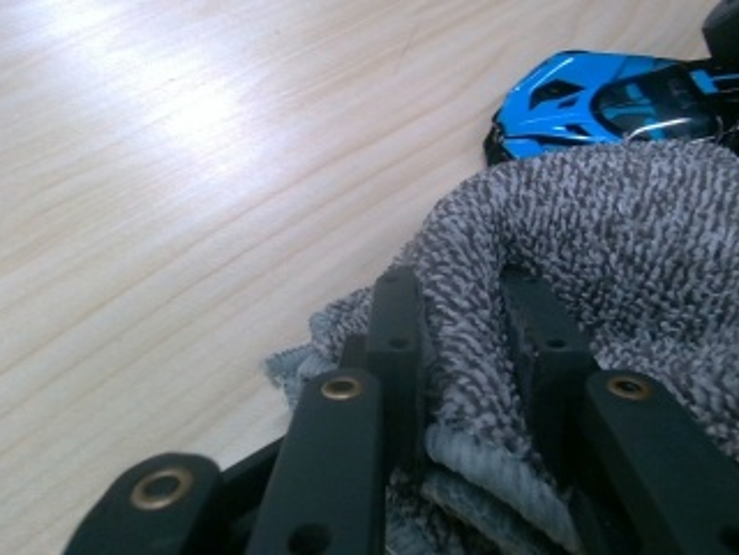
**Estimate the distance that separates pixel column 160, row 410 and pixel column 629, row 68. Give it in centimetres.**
18.5

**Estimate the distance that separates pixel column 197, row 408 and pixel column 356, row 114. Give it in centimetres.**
12.2

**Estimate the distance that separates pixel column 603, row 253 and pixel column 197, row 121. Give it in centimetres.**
16.2

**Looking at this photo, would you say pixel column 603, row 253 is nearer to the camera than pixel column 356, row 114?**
Yes

